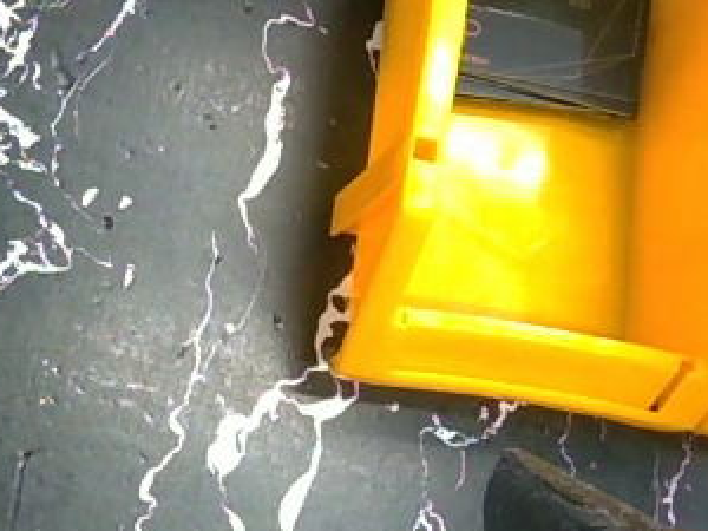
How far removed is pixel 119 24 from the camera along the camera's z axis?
343mm

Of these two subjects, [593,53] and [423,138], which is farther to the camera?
[593,53]

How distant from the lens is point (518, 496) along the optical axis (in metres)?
0.138

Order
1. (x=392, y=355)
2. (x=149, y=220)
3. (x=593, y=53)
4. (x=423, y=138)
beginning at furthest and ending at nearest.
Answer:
(x=593, y=53) > (x=149, y=220) > (x=392, y=355) > (x=423, y=138)

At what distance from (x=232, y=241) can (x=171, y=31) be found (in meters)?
0.075

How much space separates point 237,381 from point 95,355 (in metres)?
0.047

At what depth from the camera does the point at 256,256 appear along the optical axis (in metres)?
0.341

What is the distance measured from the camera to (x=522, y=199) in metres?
0.373

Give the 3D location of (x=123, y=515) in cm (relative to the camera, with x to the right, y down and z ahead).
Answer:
(-7.2, 7.8, 30.9)

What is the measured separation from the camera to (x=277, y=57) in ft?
1.175

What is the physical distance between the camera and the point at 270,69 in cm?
35.6

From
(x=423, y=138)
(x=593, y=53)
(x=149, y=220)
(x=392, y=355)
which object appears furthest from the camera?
(x=593, y=53)

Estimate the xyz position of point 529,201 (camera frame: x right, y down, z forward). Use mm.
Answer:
(60, -22, 373)

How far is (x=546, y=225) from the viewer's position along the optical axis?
37.4 cm

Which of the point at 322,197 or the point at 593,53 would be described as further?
the point at 593,53

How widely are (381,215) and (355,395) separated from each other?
0.216 feet

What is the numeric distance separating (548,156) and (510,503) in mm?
253

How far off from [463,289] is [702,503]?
11.4 cm

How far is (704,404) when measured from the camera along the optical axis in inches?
13.15

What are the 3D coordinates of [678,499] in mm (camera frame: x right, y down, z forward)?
(111, 82, 371)

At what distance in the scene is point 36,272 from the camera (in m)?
0.316

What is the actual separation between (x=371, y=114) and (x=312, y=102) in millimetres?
21

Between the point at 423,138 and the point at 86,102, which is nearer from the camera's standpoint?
the point at 423,138
